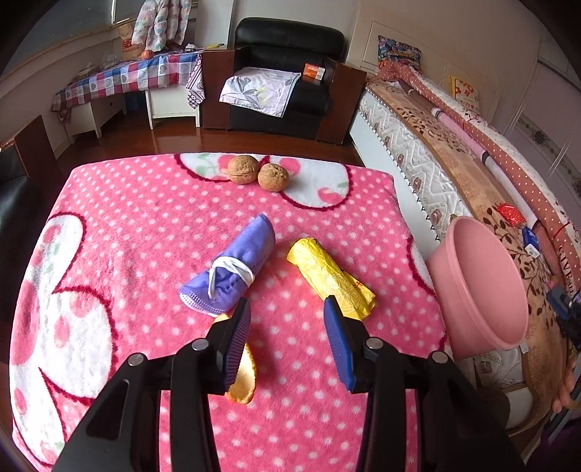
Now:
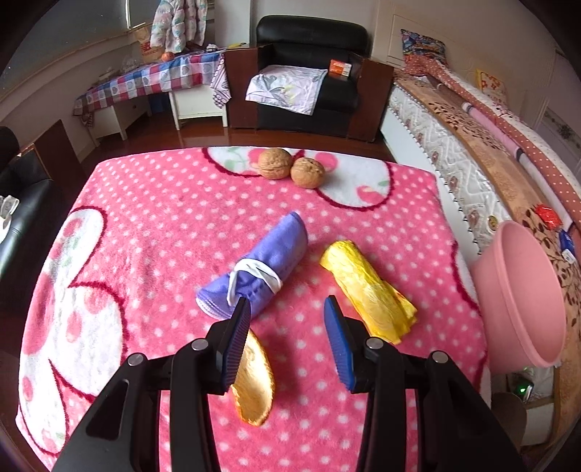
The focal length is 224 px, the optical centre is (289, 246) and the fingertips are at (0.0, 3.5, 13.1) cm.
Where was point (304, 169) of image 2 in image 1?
[269, 174]
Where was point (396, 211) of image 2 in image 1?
[354, 210]
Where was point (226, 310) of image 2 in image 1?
[208, 303]
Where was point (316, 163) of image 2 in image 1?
[280, 168]
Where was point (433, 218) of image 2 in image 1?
[389, 215]
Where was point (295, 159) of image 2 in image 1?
[261, 165]
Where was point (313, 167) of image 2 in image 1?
[278, 172]
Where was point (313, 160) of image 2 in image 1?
[278, 166]
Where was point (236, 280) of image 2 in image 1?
[215, 275]
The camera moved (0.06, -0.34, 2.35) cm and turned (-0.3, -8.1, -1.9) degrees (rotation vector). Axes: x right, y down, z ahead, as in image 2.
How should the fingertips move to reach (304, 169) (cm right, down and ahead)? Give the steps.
In image 1: (269, 174)
Lens distortion: small
Corrected for the turn = (269, 174) rotated by (0.3, 8.1, 1.9) degrees = (303, 173)
Shift in y = 173 − 169 = 4 px, too small to triangulate
Depth ≈ 22.3 cm
Right of the camera ≈ 1.6 cm
Down from the camera ≈ -8.0 cm
From the fingertips = (right, down, depth) − fingertips = (1.6, -8.0, 22.3) − (0.0, 3.5, 13.1) = (1.6, -11.5, 9.2) cm
Would closing now pinch that exact spot? no
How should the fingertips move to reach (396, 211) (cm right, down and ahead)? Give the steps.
In image 1: (354, 210)
Lens distortion: small
Corrected for the turn = (354, 210) rotated by (0.3, 8.1, 1.9) degrees = (391, 210)
Shift in x = 391 − 396 = -5 px, too small to triangulate
Depth ≈ 23.2 cm
Right of the camera ≈ 12.2 cm
Down from the camera ≈ -4.0 cm
From the fingertips = (right, down, depth) − fingertips = (12.2, -4.0, 23.2) − (0.0, 3.5, 13.1) = (12.2, -7.5, 10.1) cm
Would closing now pinch that exact spot? no
